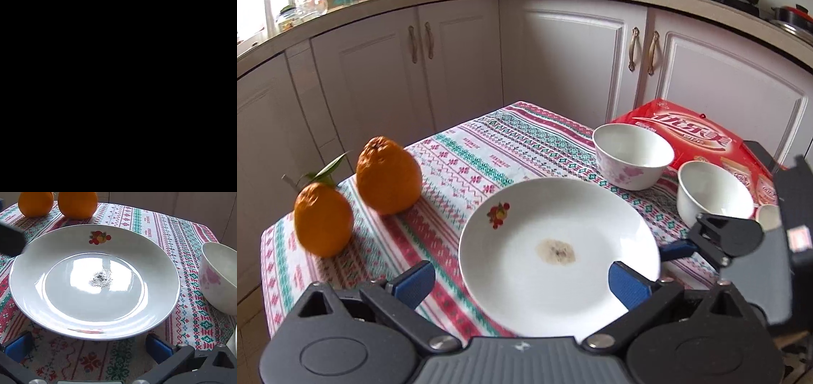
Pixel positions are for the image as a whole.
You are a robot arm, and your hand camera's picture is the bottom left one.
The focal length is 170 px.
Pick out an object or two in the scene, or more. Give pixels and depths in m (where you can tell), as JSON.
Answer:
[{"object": "oranges", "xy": [78, 198], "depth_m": 0.288}, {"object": "floral bowl", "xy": [230, 278]}, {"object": "plate", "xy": [95, 282], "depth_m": 0.201}]

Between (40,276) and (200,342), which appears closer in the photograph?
(200,342)

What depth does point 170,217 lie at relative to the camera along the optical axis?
0.408 metres

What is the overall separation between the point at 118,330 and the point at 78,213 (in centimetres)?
25.3

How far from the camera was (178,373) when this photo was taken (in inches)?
2.78

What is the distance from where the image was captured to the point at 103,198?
891mm

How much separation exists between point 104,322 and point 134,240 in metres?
0.125

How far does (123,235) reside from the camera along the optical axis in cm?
24.0

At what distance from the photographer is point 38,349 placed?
0.134 meters

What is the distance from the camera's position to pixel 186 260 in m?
0.272

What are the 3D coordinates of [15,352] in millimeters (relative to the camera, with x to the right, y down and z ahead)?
(-61, 40, 88)

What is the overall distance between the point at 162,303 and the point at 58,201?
0.904ft

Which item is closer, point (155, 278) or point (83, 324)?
point (83, 324)

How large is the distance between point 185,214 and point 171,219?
0.631 m

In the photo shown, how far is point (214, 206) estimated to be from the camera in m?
0.843

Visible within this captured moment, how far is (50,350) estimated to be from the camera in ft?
0.445

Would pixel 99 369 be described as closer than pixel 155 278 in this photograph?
Yes

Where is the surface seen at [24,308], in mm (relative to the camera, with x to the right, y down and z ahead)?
(-74, 17, 123)
